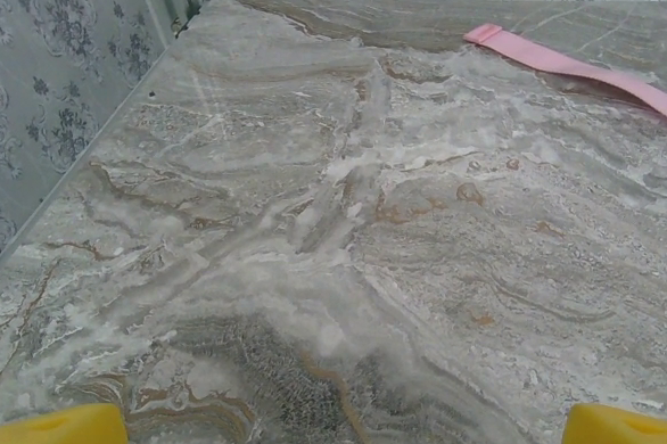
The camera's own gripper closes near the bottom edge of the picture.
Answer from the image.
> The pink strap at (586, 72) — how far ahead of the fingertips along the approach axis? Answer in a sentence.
Along the tool axis, the pink strap at (586, 72) sits beyond the tool tip by 24.2 centimetres.
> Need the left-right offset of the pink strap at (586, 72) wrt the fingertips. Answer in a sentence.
Relative to the jaws, the side-to-side position of the pink strap at (586, 72) is 15.7 centimetres to the right.
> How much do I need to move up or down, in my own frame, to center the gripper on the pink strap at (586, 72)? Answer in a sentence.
Viewed through the wrist-mounted camera, the pink strap at (586, 72) is displaced vertically from the gripper's boresight by 6.0 centimetres up.
